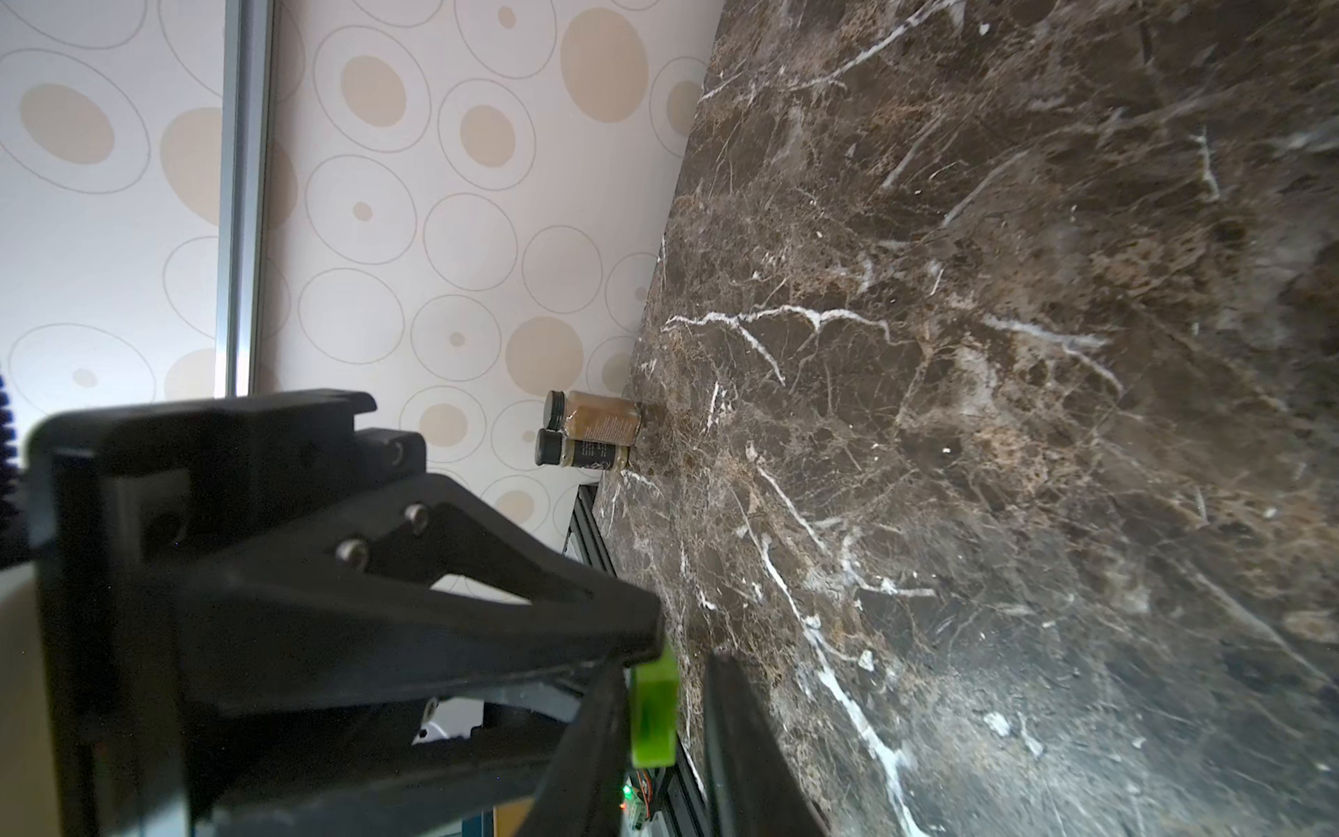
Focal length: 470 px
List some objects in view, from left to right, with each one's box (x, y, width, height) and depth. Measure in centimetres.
1. spice jar: [535, 429, 94, 42]; 54.3 cm
2. spice jar: [544, 391, 98, 55]; 52.6 cm

